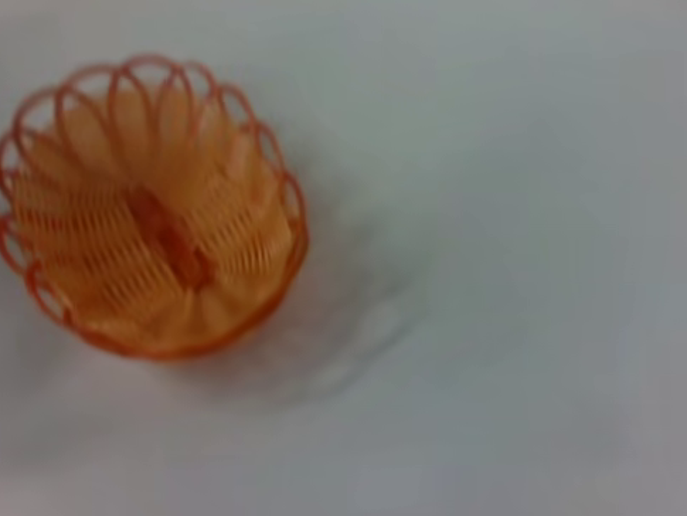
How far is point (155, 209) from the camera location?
0.421 meters

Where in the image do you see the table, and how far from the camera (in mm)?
[531, 345], 352 mm

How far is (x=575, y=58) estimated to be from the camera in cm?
44.2

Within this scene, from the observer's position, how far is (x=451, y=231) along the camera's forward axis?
39.2 centimetres

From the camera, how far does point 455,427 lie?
1.105 feet

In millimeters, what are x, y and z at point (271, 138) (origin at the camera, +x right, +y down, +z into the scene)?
(-37, -61, 440)

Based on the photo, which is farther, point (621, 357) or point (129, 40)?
point (129, 40)

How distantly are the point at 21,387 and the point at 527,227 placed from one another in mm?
235

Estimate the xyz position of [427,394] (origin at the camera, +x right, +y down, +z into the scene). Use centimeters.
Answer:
(3.4, 5.6, 34.7)

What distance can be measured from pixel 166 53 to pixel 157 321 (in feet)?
0.615

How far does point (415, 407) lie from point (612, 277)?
0.102 m

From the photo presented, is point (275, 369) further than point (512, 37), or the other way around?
point (512, 37)

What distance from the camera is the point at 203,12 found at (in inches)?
20.18

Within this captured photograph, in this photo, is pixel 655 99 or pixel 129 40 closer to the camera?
pixel 655 99

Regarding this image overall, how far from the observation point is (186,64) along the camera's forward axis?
1.591 feet

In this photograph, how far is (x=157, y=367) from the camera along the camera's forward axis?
1.230ft

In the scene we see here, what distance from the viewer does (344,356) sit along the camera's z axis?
0.363 meters

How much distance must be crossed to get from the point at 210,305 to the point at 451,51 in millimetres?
194

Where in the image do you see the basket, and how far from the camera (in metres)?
(146, 204), 0.423 metres
